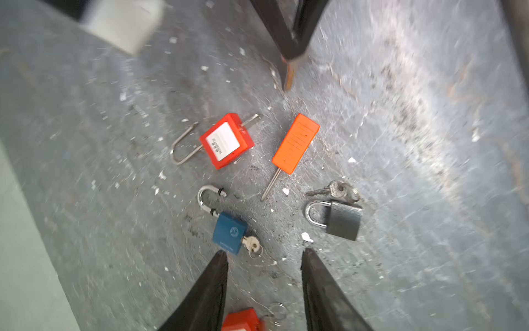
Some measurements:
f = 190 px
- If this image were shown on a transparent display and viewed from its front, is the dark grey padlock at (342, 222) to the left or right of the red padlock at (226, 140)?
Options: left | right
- right
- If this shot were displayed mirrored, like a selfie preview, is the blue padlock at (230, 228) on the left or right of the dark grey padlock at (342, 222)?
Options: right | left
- right
